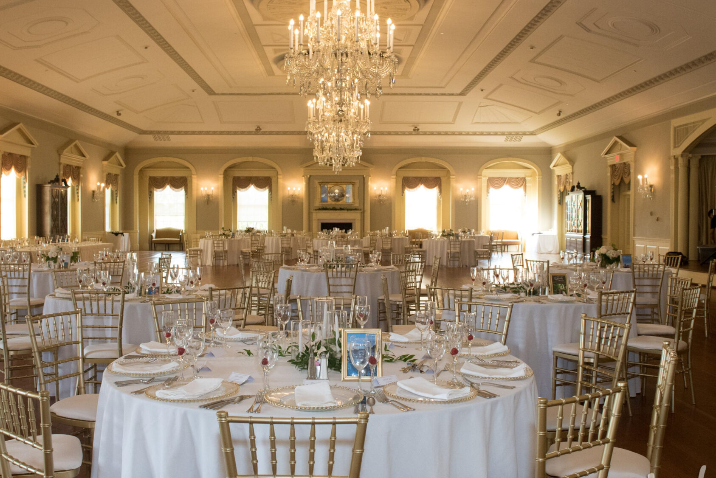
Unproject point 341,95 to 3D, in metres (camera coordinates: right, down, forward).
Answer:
(-0.21, -1.72, 8.03)

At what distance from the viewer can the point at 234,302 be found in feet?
15.8

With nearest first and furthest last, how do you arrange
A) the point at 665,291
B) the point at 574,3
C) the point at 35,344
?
the point at 35,344, the point at 665,291, the point at 574,3

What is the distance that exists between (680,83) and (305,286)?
9.33 metres

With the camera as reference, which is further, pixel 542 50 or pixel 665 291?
pixel 542 50

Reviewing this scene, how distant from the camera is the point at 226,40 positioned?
12946 millimetres

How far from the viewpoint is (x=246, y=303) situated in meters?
5.17

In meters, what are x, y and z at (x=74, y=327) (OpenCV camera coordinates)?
(-2.05, 0.64, 4.77)

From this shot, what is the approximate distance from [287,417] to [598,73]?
44.2ft

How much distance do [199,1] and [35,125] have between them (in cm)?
803

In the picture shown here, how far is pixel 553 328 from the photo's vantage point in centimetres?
535

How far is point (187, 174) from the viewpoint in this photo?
2316cm

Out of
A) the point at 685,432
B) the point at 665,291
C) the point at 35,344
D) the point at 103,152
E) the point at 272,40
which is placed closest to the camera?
the point at 35,344

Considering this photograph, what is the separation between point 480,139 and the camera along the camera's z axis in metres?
22.5

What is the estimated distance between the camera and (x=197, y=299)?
14.9 ft

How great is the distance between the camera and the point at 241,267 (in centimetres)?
969

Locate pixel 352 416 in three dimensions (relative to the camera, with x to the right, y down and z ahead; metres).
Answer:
(-0.02, 0.62, 2.34)

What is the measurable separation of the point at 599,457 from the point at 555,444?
177 millimetres

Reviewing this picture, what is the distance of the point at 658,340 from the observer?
5.08m

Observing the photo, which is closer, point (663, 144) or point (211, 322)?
point (211, 322)

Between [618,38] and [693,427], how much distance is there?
8.70 meters

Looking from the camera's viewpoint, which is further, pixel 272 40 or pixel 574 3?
pixel 272 40

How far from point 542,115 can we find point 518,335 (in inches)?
588
